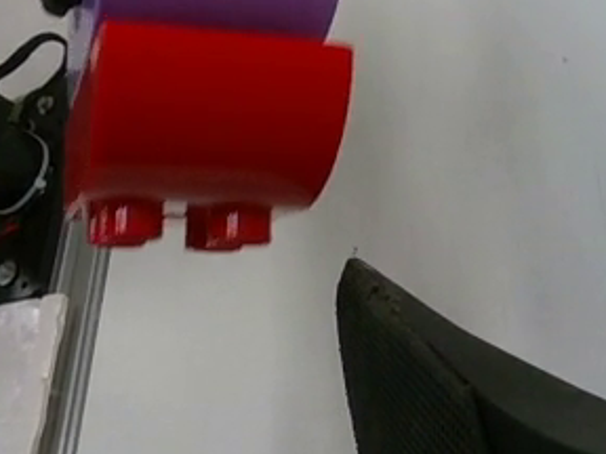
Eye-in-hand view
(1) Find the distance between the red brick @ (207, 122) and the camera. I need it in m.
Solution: 0.098 m
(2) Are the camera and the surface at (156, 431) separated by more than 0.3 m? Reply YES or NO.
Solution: YES
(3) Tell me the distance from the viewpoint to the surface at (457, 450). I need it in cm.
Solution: 9.3 cm
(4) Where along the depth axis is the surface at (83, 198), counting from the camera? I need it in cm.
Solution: 10.7 cm
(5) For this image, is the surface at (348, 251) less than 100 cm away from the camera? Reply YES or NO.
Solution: YES
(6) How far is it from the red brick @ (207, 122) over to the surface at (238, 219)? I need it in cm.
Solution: 1.9 cm
